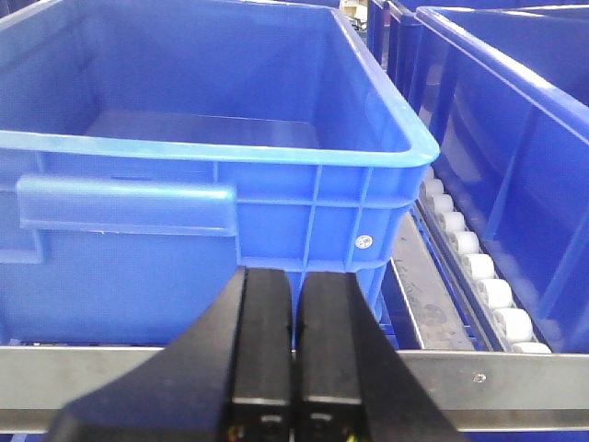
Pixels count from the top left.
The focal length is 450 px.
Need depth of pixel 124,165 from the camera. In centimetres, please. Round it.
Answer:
23 centimetres.
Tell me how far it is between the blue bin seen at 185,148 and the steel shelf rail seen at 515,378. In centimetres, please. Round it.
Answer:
28 centimetres.
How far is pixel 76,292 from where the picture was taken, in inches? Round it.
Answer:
11 inches.
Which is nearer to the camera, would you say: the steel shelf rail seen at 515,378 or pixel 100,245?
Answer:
Pixel 100,245.
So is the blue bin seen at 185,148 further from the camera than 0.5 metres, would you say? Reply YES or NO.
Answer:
NO.
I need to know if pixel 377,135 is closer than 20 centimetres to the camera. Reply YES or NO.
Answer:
NO.
